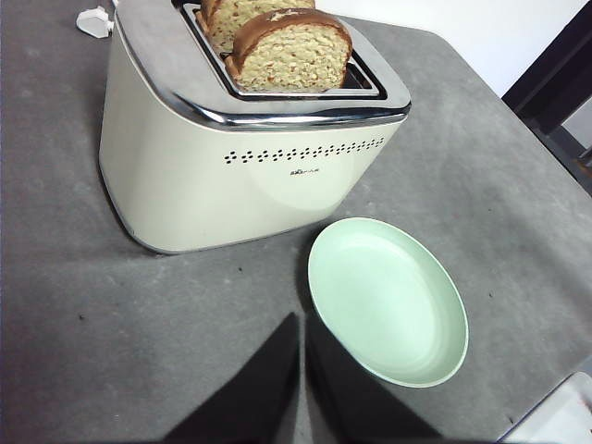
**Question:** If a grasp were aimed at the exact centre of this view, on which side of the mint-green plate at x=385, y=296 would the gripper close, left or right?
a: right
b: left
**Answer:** b

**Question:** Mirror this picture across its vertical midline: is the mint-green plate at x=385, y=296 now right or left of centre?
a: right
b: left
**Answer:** b

